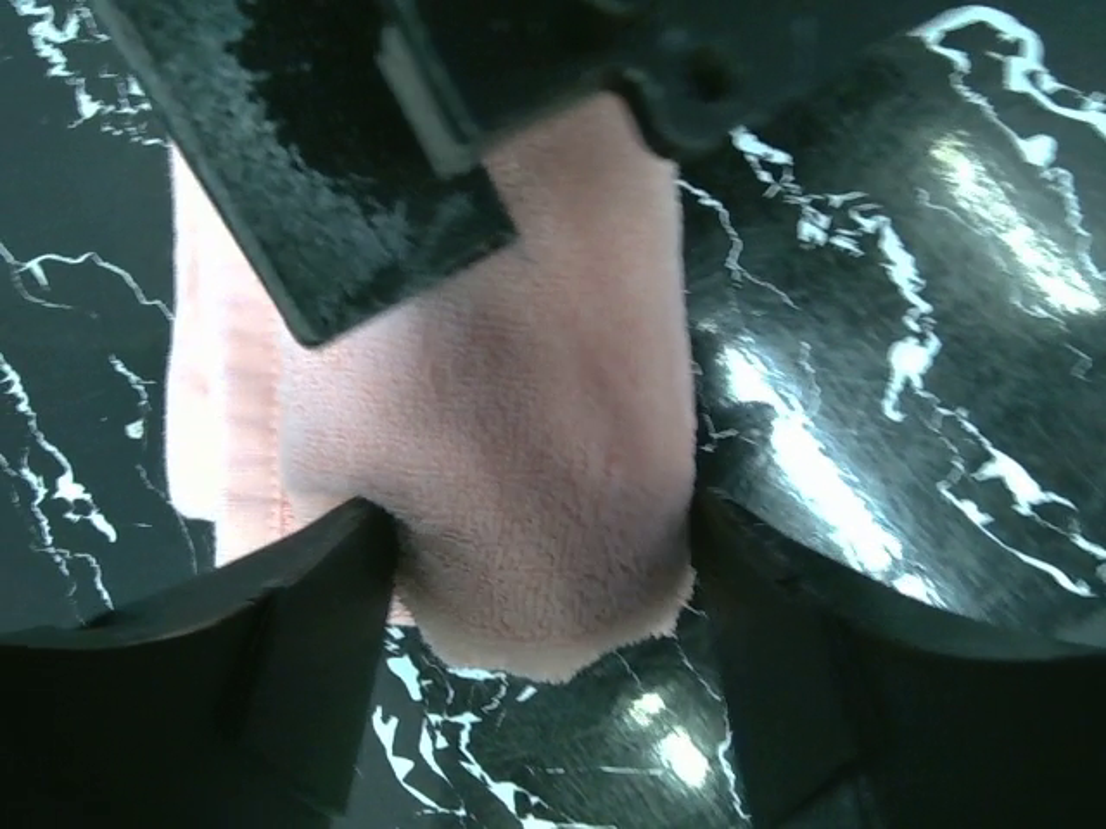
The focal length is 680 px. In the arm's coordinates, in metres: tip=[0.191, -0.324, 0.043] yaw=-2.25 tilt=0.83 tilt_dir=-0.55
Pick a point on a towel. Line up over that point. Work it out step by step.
Towel: at (512, 410)
Where the gripper would land: (546, 508)
Gap right in the picture ≈ -0.003 m
Gap up in the picture ≈ 0.022 m
Picture right, in the arm's axes = (cos(yaw), sin(yaw)) = (cos(-2.25), sin(-2.25)) = (-0.628, -0.778)
Picture up, in the arm's axes = (-sin(yaw), cos(yaw)) = (0.778, -0.628)
Move = gap right × picture right + gap up × picture up = -0.003 × (-0.628, -0.778) + 0.022 × (0.778, -0.628) = (0.019, -0.011) m
New position = tip + move = (0.191, -0.324) + (0.019, -0.011) = (0.210, -0.335) m
Distance to move = √(0.019² + (-0.011)²) = 0.022 m
Lined up before the move (within 0.02 m)? 0.022 ≥ 0.02, so no
